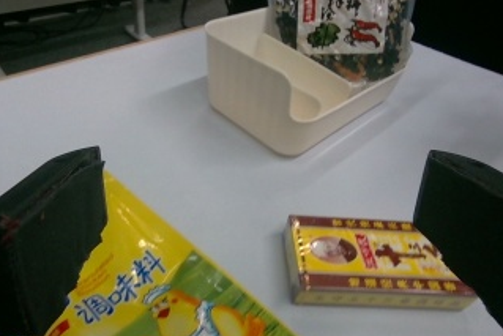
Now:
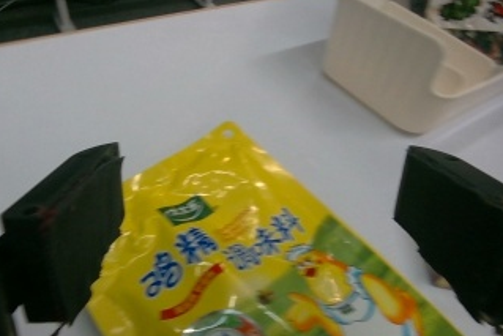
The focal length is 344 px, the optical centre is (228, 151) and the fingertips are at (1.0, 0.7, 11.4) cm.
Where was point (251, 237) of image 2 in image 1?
[110, 285]
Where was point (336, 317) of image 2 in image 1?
out of view
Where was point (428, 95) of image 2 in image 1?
[290, 122]
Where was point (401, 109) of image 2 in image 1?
[274, 136]
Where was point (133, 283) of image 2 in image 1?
out of view
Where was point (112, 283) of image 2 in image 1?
out of view
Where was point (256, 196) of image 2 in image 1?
[121, 243]
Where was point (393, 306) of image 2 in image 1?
out of view
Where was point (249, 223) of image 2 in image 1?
[111, 271]
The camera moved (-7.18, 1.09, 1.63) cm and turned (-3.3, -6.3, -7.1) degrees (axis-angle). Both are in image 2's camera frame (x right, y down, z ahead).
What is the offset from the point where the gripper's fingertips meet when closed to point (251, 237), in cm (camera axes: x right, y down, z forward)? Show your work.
Same point in image 1: (110, 285)
Lens distortion: small
With the camera's turn undone = (110, 285) rotated by (3.3, 6.3, 7.1) degrees = (139, 246)
Disparity in x = 139 - 251 = -112 px
Pixels from centre = 139 - 228 = -89 px
Depth = (focal length * move right - pixels from centre * move ahead) / disparity = (344 * (-7.18) - (-89) * 1.63) / (-112) = (-2469.92 - (-145.07)) / (-112) = -2324.85 / (-112) = 20.8 cm
Right of the camera = (x - centre x) * depth / focal length = (251 - 228) * 20.8 / 344 = 1.4 cm
Down from the camera = (y - centre y) * depth / focal length = (237 - 151) * 20.8 / 344 = 5.2 cm
From the fingertips = (right, down, depth) - fingertips = (1.4, 5.2, 20.8) - (1.0, 0.7, 11.4) = (0.4, 4.5, 9.4) cm
Between the fingers? no
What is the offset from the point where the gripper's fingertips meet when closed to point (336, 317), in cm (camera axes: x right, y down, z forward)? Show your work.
Same point in image 1: out of view, so can't triangulate
Depth by eye: about 16.8 cm
Right of the camera = (x - centre x) * depth / focal length = (336 - 228) * 16.8 / 344 = 5.3 cm
Down from the camera = (y - centre y) * depth / focal length = (317 - 151) * 16.8 / 344 = 8.1 cm
From the fingertips = (right, down, depth) - fingertips = (5.3, 8.1, 16.8) - (1.0, 0.7, 11.4) = (4.3, 7.4, 5.4) cm
Between the fingers? no
